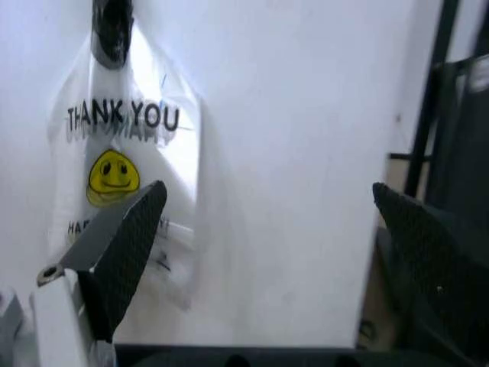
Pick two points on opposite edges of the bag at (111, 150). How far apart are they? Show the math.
Physical span: about 26.7 cm
Edge pixels: (51, 148), (198, 155)
Apparent span = sqrt((198 - 51)^2 + (155 - 148)^2) = 147 px
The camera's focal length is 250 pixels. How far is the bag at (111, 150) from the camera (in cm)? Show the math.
Depth = focal length * physical span / apparent span = 250 * 26.7 / 147 = 45.4 cm
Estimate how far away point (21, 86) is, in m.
0.44
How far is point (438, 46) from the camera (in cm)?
59.0
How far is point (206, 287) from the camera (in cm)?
52.7
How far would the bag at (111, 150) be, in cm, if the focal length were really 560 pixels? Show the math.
Depth = focal length * physical span / apparent span = 560 * 26.7 / 147 = 101.7 cm
